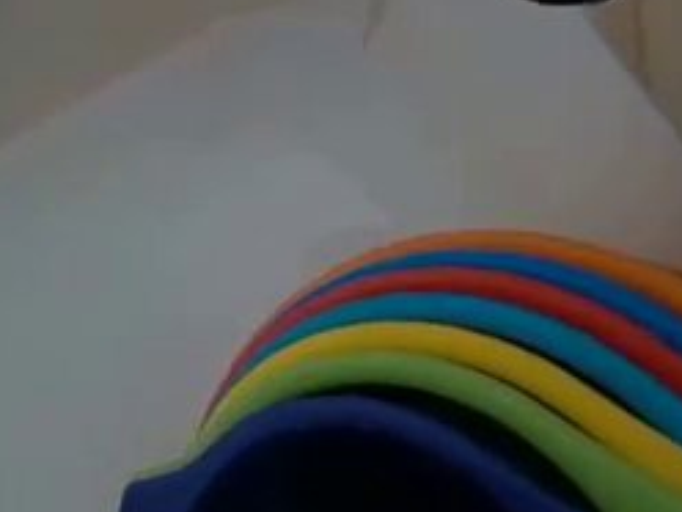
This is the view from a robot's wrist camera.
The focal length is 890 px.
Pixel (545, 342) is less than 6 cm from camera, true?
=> No.
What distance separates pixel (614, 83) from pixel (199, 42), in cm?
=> Approx. 8.5 cm.
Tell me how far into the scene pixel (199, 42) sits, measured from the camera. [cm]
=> Approx. 18.4 cm.
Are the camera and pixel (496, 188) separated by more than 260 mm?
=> No.
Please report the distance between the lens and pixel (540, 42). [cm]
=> Approx. 19.4 cm.
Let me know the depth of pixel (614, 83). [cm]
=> Approx. 19.1 cm.
